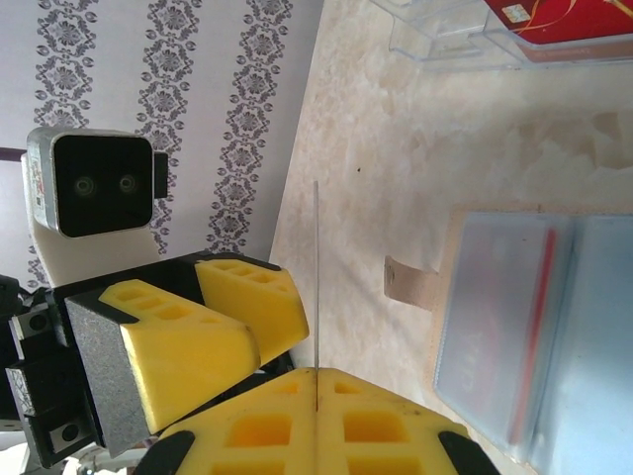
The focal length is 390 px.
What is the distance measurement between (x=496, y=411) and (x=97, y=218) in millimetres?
184

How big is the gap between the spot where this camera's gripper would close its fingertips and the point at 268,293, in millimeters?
61

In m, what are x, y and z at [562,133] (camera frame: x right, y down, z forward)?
(0.101, -0.045, 0.158)

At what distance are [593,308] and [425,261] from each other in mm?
113

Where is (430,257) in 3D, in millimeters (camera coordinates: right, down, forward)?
(68, 10, 232)

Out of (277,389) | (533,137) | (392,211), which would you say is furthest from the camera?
(392,211)

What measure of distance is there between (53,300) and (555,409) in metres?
0.188

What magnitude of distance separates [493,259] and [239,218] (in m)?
0.548

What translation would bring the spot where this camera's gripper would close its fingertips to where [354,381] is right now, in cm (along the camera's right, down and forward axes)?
(0.7, -0.6, -1.1)

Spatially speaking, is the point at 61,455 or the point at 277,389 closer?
the point at 277,389

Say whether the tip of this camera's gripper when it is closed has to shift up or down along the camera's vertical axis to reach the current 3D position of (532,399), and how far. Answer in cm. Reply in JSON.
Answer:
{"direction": "down", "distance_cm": 2.4}

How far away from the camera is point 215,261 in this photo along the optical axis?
180 mm

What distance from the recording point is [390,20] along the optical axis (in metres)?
0.333

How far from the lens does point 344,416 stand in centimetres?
6.9

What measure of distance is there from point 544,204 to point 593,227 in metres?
0.033

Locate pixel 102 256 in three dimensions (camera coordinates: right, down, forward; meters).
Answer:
(-0.095, 0.007, 0.171)

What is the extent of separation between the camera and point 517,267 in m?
0.159

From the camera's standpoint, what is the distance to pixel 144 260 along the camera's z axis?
18.2cm

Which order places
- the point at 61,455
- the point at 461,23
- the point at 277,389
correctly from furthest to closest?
1. the point at 461,23
2. the point at 61,455
3. the point at 277,389

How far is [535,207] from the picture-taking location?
0.166 m

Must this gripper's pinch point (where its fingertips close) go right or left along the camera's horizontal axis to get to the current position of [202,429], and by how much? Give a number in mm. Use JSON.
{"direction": "left", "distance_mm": 20}

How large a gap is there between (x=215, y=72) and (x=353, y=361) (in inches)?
19.55

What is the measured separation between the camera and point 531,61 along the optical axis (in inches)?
7.02

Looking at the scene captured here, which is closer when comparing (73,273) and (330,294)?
(73,273)

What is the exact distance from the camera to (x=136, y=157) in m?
0.171

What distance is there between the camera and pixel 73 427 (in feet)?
0.499

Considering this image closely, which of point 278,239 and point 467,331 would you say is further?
point 278,239
